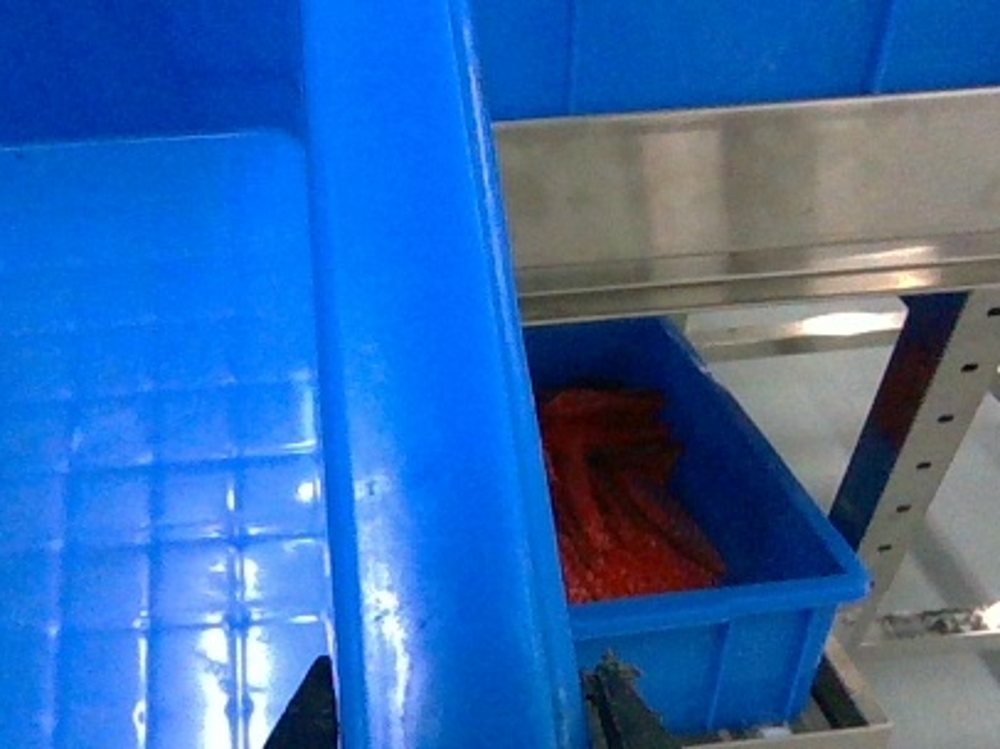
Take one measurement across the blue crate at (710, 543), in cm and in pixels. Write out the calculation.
Physical size ~ 39.6 cm
Opposite edges: (676, 331), (740, 727)
Size in the image = sqrt((740 - 676)**2 + (727 - 331)**2) = 401 px
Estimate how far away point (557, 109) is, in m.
0.455
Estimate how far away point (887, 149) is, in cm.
46.3
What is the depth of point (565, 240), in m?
0.489
